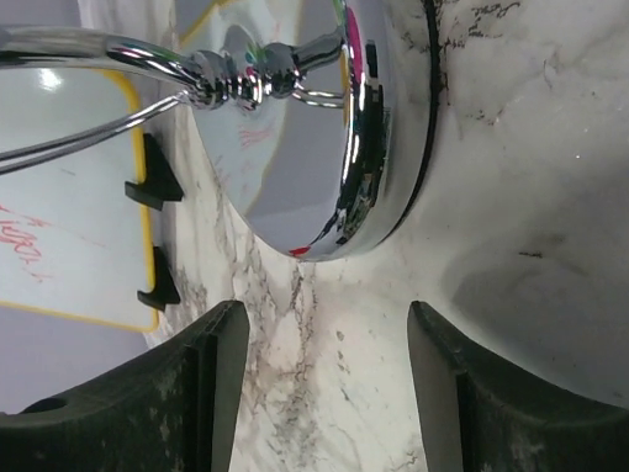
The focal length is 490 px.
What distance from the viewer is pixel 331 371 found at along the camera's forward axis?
243mm

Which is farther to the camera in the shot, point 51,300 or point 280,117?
point 51,300

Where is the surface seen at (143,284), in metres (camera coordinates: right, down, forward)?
(-0.165, 0.047, 0.479)

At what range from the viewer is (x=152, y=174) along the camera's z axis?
37.3 cm

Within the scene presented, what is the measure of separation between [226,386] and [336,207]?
0.061 metres

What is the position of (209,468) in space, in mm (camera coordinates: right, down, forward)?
(-23, 51, 105)

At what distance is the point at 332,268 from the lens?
210 mm

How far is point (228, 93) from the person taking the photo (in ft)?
0.559

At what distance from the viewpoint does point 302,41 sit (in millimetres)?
141

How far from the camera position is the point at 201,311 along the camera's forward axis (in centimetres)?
44.2

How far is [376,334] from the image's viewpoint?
0.636 ft

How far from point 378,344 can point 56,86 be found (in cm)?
26.0

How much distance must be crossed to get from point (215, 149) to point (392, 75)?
0.112 metres

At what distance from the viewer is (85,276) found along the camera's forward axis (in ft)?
1.583

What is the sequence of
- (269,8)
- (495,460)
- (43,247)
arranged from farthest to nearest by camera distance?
(43,247) > (269,8) > (495,460)

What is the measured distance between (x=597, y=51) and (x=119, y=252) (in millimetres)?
423

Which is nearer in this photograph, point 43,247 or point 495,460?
point 495,460

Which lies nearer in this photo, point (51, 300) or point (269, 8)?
point (269, 8)

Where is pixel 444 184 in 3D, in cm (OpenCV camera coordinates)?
(3.8, -1.5, 13.8)

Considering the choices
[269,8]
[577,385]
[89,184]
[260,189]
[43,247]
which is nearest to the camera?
[577,385]

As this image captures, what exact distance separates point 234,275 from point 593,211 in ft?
0.838

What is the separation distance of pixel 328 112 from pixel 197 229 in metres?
0.252

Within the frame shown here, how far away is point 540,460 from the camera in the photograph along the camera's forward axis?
0.046 metres
